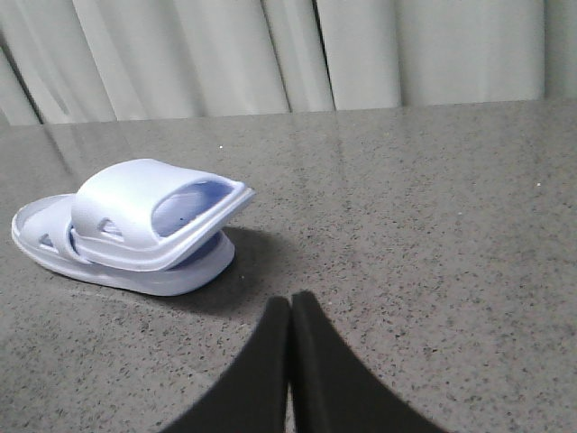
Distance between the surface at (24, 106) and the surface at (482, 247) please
97.8 cm.

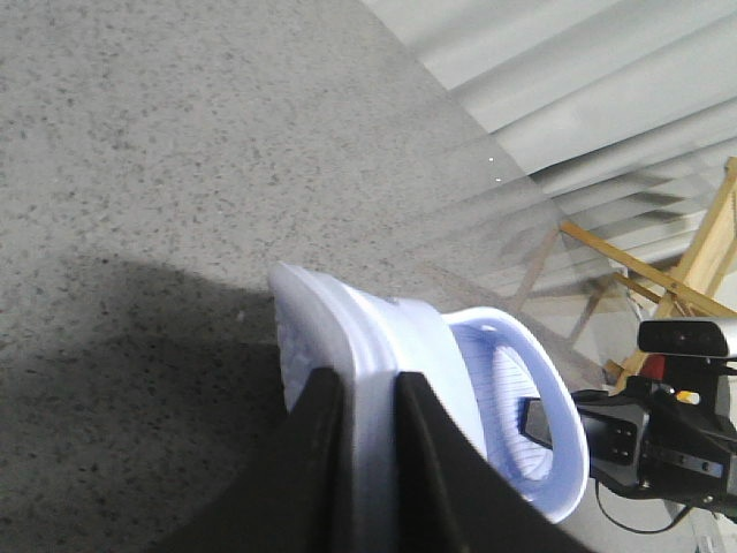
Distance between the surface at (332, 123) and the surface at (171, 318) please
19.4 cm.

